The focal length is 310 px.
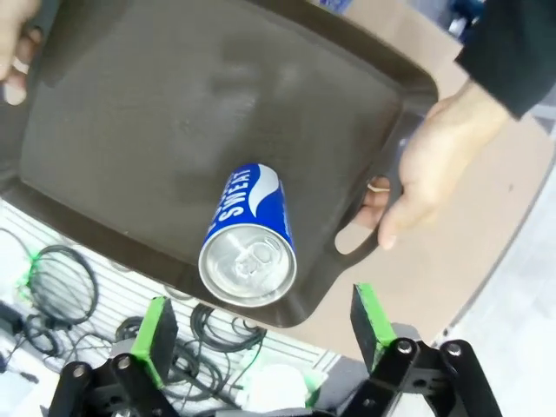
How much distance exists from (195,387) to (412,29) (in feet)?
3.256

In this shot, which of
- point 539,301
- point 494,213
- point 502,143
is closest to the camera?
point 502,143

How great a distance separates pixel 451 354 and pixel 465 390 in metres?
0.017

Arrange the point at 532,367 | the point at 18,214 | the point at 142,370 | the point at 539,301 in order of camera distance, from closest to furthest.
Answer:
the point at 142,370 < the point at 18,214 < the point at 532,367 < the point at 539,301

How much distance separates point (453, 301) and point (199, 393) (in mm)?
739

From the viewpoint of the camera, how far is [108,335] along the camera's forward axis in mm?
743

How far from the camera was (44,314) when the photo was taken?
661 mm

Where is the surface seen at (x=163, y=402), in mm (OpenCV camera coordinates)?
(-34, 53, 76)

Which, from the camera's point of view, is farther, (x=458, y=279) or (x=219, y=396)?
(x=219, y=396)

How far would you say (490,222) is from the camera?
0.503 meters

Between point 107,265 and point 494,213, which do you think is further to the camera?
point 107,265

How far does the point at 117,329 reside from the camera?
0.715 meters

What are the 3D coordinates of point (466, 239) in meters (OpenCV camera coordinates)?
(0.347, 0.039, 0.511)

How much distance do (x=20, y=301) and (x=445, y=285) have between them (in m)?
1.035

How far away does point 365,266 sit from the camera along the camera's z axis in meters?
0.521

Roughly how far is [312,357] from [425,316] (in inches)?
13.55

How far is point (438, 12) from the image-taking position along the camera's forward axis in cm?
106.0

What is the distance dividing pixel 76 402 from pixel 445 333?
80.58 inches

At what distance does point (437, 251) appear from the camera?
0.518 m

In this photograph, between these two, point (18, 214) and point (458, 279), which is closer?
point (458, 279)

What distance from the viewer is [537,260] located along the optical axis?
1.274 metres

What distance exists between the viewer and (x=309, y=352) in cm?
77.8

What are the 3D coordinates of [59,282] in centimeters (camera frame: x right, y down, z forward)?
(-58.6, 17.2, 67.9)
